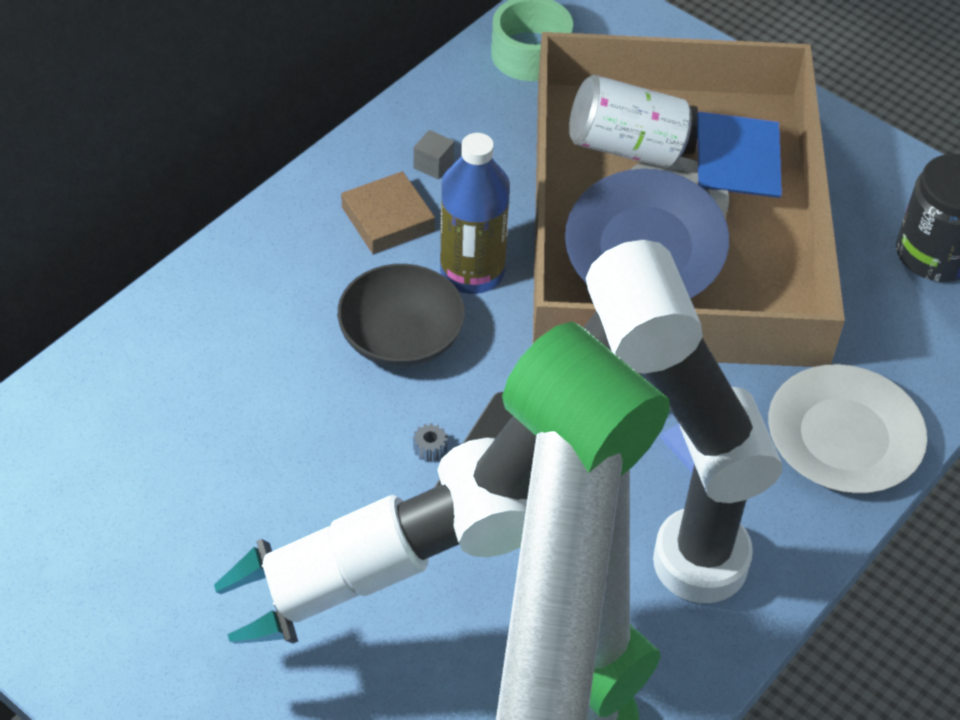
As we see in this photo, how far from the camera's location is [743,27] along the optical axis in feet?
10.268

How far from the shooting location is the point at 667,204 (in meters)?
1.786

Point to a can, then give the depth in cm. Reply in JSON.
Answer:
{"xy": [630, 121], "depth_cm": 176.6}

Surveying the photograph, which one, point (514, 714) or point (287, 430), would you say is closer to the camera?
point (514, 714)

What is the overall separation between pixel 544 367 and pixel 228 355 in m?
0.752

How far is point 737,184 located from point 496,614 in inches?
21.84

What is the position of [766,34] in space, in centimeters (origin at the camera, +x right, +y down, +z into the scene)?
(51.7, -58.7, 312.0)

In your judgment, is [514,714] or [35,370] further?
[35,370]

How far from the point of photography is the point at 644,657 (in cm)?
134.1

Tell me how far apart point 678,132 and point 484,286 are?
0.837ft

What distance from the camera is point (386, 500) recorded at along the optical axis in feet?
4.624

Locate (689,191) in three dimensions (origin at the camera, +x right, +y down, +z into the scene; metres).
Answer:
(0.216, -0.174, 1.781)

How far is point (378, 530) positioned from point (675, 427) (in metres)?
0.402

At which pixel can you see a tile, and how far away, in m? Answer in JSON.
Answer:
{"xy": [739, 154], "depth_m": 1.835}

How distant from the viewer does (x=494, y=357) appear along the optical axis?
1736mm

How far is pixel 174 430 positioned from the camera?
166.8 cm

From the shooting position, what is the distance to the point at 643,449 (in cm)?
106.2

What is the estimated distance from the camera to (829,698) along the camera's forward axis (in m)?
2.301

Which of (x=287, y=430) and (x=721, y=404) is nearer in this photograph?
(x=721, y=404)
